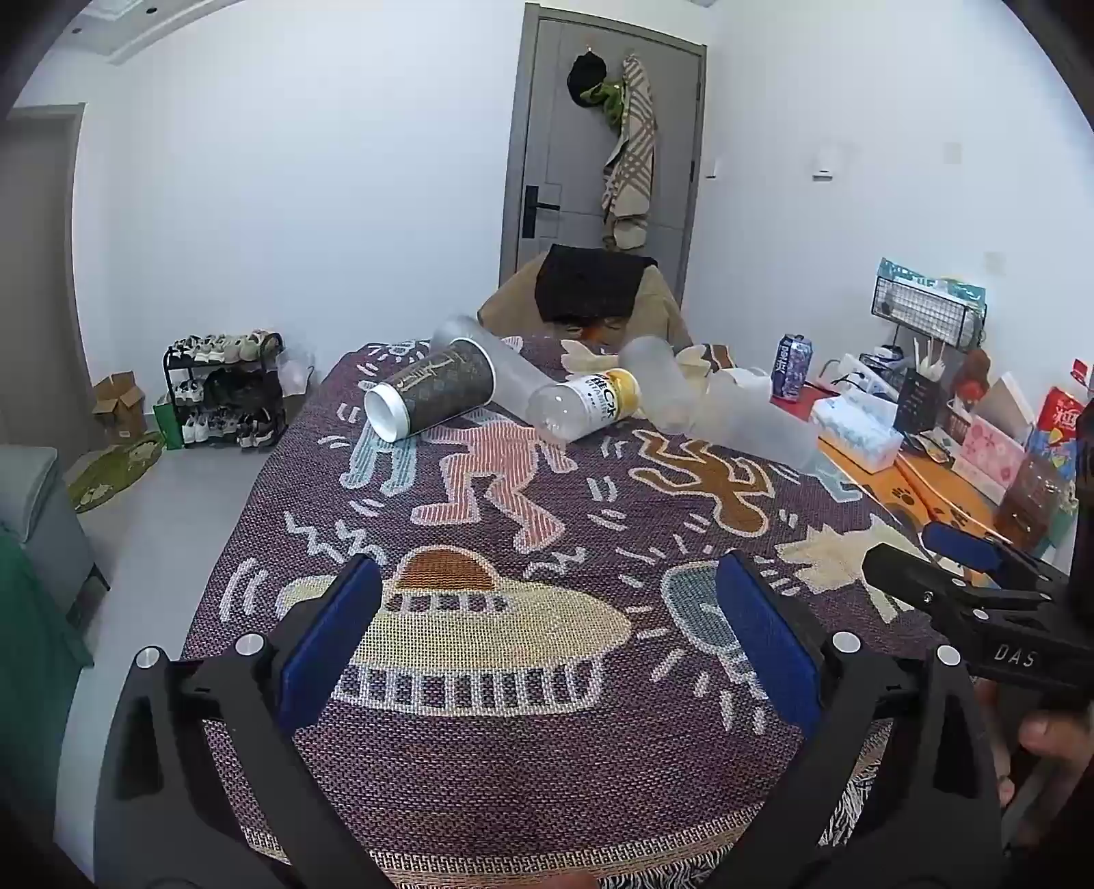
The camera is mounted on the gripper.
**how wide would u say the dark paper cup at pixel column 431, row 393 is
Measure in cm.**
7.1

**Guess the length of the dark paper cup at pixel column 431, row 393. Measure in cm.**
15.3

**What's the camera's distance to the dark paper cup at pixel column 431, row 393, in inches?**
16.8

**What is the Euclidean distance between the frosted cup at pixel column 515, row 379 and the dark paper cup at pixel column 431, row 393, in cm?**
10.8

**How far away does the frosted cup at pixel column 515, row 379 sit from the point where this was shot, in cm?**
49.0

